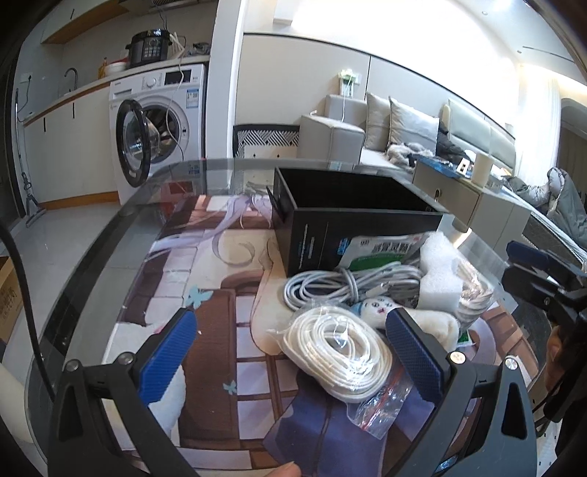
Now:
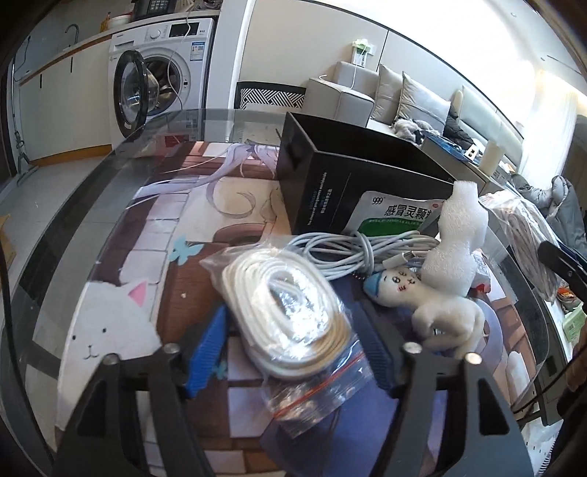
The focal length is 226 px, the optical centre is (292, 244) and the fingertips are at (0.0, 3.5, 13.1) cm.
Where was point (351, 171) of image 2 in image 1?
[328, 221]
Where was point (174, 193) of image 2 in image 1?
[184, 247]
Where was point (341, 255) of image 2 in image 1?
[331, 289]
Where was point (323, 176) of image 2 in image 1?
[305, 228]
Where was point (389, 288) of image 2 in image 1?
[370, 312]
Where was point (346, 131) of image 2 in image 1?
[328, 180]
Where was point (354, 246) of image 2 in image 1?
[344, 281]
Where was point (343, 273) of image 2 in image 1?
[334, 304]
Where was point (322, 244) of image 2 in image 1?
[316, 280]
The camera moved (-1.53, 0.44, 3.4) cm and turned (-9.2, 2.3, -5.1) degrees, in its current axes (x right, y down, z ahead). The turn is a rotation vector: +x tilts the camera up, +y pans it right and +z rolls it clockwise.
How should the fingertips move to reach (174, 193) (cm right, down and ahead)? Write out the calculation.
Match in image 1: (184, 247)
Lens distortion: too large to triangulate
Estimated depth: about 19.6 cm
Right of the camera: about -11.6 cm
Down from the camera: about -4.9 cm
From the fingertips = (right, down, depth) - fingertips = (-11.6, -4.9, 19.6) - (0.0, 3.5, 13.1) = (-11.6, -8.4, 6.5) cm
Between the fingers? no
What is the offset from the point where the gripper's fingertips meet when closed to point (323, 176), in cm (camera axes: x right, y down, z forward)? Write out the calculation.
Match in image 1: (305, 228)
Lens distortion: small
Without the rotation = (305, 228) rotated by (9.2, -2.3, 5.1) degrees = (299, 192)
Parallax in x = 299 - 323 = -24 px
Pixels from centre = 299 - 292 = 7 px
Depth = (focal length * move right - pixels from centre * move ahead) / parallax = (226 * (-1.53) - 7 * 3.4) / (-24) = (-345.78 - 23.8) / (-24) = -369.58 / (-24) = 15.4 cm
Right of the camera: about 2.2 cm
Down from the camera: about -4.8 cm
From the fingertips = (right, down, depth) - fingertips = (2.2, -4.8, 15.4) - (0.0, 3.5, 13.1) = (2.2, -8.3, 2.3) cm
Between the fingers? no
